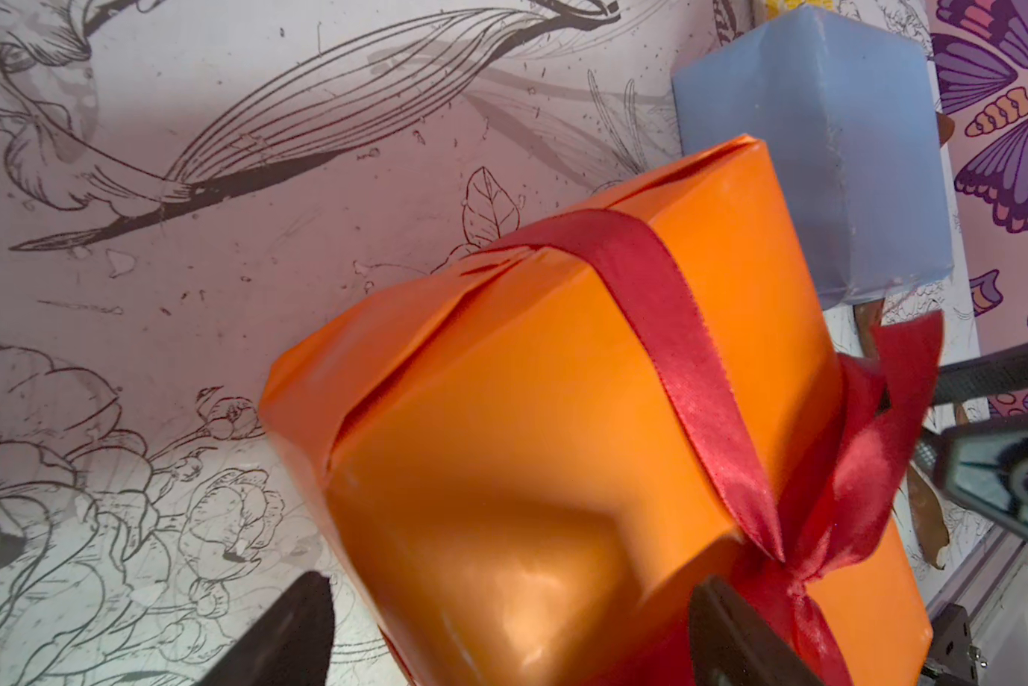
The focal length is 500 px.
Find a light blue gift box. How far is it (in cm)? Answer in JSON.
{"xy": [823, 151], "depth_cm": 23.2}
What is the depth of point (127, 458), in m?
0.150
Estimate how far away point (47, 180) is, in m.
0.145
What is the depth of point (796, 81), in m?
0.238
